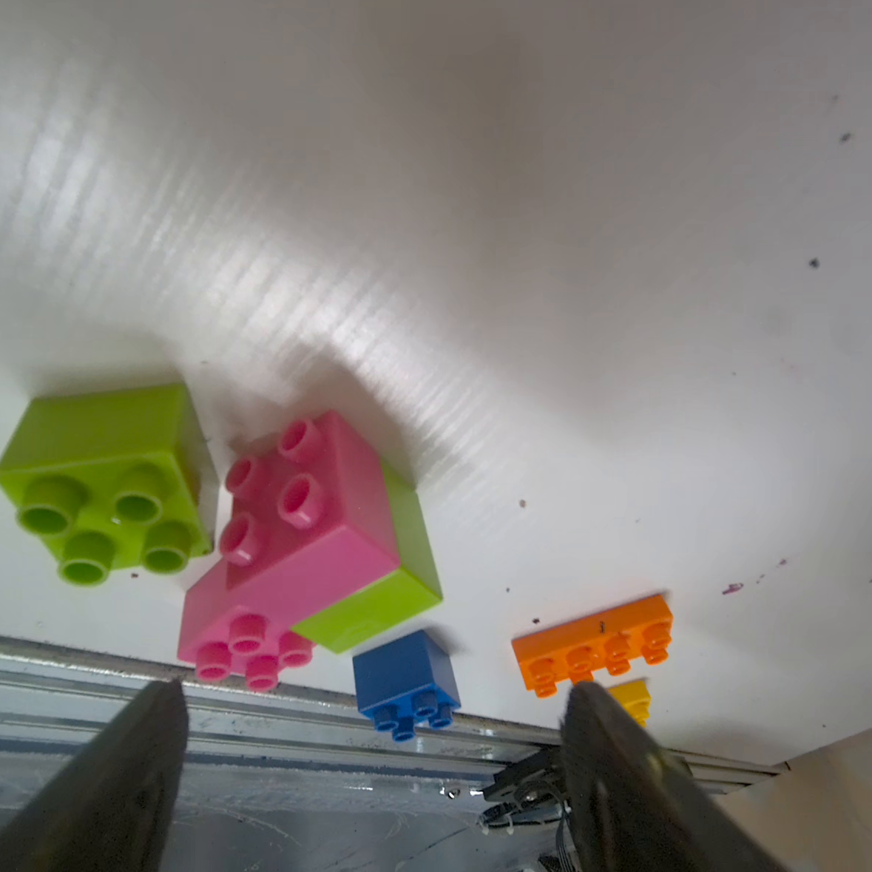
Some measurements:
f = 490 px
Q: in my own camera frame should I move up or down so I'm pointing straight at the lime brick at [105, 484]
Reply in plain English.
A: Aiming the end effector at the lime brick at [105, 484] requires, in the camera image, a move up.
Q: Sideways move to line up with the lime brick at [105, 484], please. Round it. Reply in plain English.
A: The arm's lateral step to align the jaws with the lime brick at [105, 484] is 5 centimetres to the left.
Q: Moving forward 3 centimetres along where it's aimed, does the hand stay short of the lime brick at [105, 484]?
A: no
